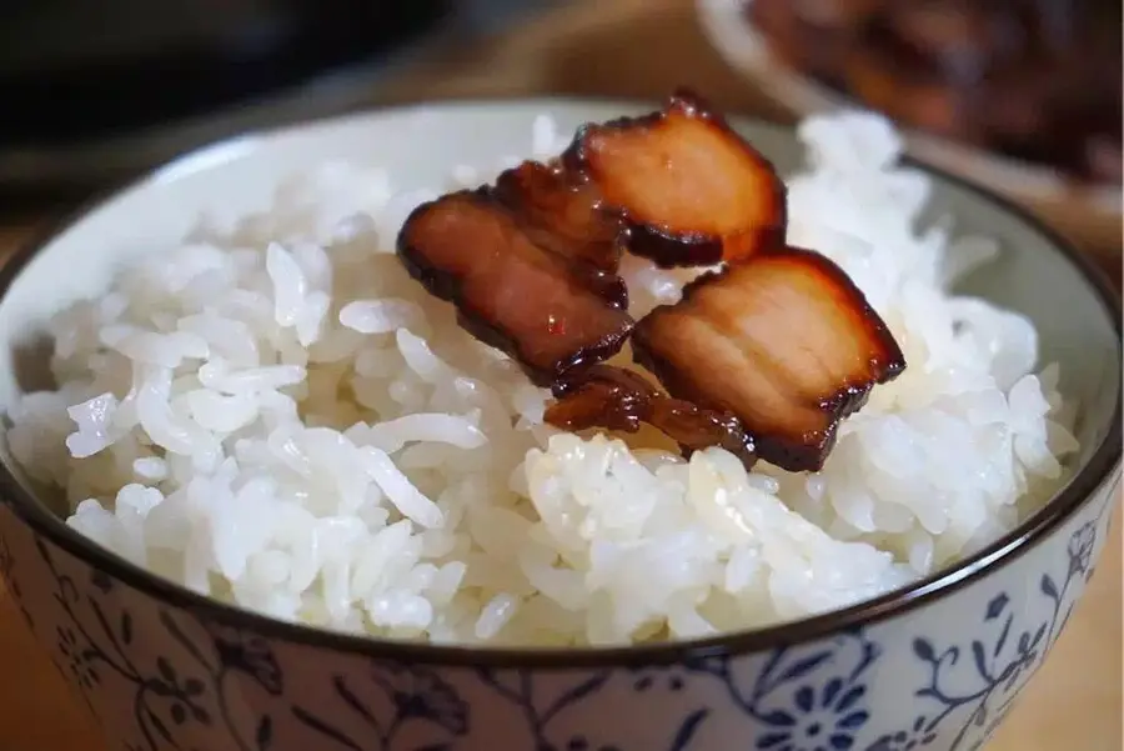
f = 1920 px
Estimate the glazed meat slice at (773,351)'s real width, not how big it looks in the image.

About 1.1 inches

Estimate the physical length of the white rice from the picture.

About 4.3 inches

